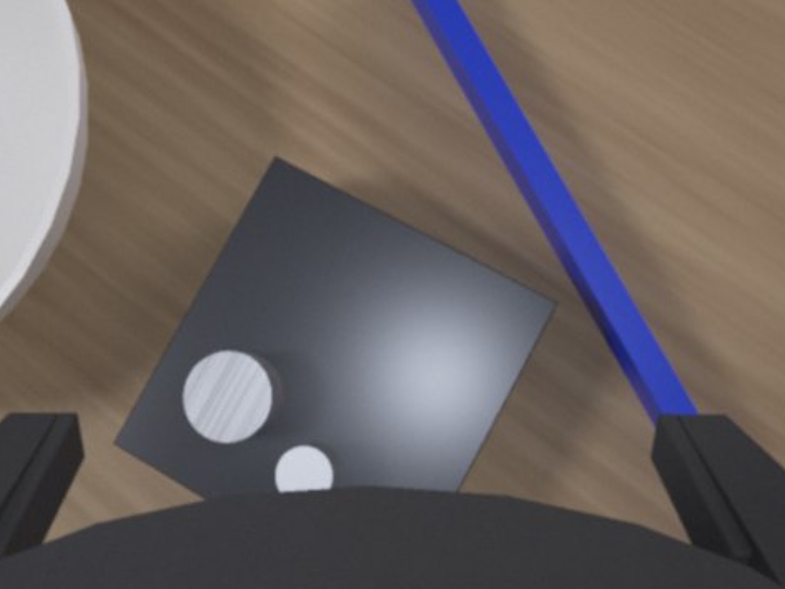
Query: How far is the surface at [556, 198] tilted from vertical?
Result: About 90°.
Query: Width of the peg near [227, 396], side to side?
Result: About 2.4 centimetres.
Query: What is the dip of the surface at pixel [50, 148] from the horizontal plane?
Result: About 38°.
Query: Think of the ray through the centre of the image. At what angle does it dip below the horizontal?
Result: About 82°.
